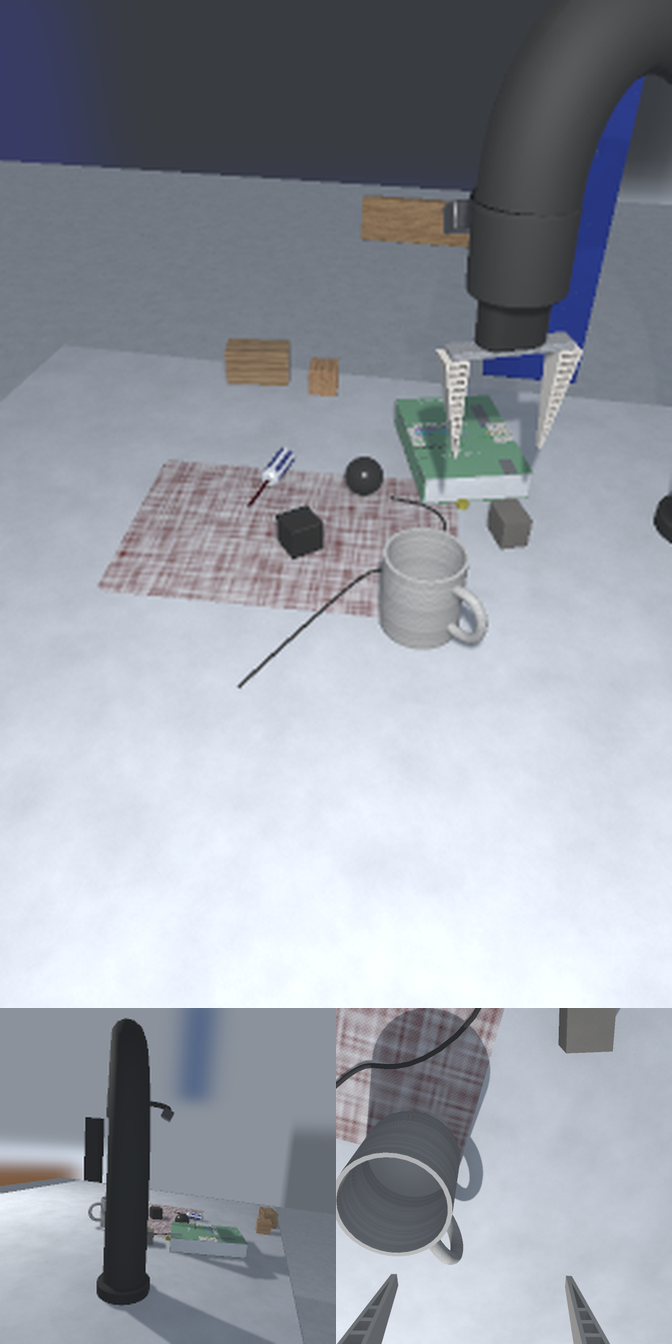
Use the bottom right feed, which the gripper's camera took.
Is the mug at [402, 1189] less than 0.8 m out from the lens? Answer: yes
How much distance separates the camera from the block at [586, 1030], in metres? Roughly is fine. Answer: 0.27
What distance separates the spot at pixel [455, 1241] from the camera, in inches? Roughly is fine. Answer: 13
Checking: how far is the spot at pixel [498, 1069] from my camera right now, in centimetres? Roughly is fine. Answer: 31
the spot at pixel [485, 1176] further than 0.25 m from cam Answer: yes
